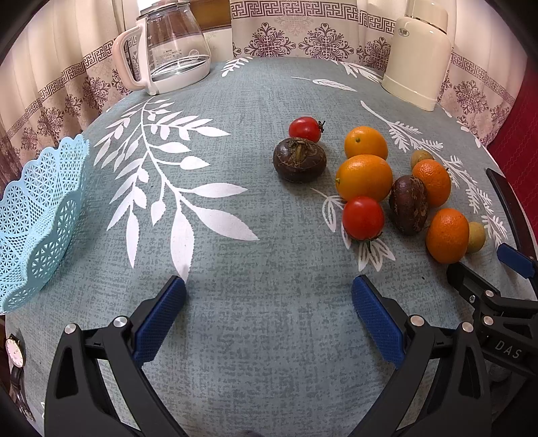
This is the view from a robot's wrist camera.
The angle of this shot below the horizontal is 56°.
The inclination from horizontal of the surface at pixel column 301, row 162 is 29°.
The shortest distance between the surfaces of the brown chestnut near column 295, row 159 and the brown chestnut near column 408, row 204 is 2 in.
